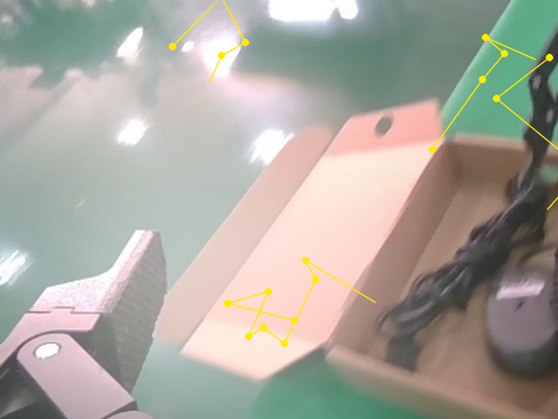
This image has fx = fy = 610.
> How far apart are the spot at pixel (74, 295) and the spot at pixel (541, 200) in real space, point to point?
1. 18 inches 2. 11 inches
1
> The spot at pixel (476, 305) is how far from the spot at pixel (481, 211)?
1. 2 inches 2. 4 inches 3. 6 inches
2
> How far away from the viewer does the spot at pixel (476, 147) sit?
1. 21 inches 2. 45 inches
1
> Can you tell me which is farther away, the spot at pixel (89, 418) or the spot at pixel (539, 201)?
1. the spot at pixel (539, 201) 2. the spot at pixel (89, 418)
1
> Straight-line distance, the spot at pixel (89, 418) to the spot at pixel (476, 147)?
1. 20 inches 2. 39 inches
1
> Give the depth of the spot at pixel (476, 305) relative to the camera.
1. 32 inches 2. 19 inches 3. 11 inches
2
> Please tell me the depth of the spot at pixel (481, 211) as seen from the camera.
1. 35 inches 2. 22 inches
2
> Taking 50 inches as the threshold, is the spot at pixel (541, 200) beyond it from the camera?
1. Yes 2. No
2
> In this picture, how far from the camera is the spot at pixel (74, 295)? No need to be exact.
5 inches
